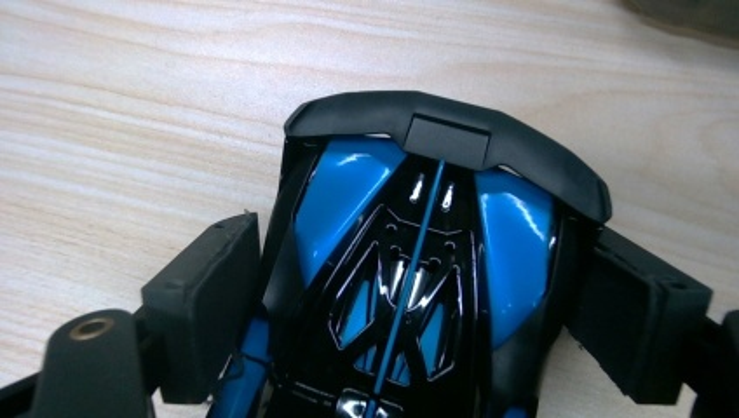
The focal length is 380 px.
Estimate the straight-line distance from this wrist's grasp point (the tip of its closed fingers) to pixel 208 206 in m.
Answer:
0.058

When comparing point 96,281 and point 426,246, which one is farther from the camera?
point 96,281

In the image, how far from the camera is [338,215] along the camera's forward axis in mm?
77

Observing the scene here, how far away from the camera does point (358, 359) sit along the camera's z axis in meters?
0.076

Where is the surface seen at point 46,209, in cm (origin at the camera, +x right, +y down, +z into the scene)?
(-10.0, 0.0, 11.6)

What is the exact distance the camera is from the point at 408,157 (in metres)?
0.077

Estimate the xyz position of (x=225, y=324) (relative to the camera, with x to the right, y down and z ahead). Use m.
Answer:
(-0.027, 0.022, 0.072)

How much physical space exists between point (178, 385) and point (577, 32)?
0.148m

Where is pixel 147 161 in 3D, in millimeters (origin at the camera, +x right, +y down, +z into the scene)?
(-70, -15, 119)

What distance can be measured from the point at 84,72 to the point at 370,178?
0.388 ft

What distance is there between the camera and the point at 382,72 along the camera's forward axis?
0.124m

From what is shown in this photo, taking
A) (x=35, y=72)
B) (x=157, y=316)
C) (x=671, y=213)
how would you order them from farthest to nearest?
(x=35, y=72), (x=671, y=213), (x=157, y=316)

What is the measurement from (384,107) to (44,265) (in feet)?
0.367

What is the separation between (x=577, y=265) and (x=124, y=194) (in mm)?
126

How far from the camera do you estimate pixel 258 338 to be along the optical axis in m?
0.079

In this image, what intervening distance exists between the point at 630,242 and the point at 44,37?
7.47 inches

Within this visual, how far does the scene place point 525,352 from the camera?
0.236ft

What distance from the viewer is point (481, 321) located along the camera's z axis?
74 millimetres

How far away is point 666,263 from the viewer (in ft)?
0.222

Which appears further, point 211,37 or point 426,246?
point 211,37

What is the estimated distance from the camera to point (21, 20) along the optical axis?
13.6cm

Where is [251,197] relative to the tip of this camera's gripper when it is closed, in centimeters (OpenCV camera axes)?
(-4.4, -1.0, 0.2)

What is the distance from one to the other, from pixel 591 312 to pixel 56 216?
5.82 inches

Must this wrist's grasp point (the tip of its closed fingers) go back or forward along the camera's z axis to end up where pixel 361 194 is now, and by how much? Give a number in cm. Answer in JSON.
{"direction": "back", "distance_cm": 3.6}

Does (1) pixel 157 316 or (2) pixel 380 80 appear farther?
(2) pixel 380 80

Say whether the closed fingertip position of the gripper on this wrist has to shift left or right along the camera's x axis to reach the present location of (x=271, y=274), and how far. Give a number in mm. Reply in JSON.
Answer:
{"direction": "left", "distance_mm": 29}

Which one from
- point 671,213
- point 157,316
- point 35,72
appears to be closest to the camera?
point 157,316
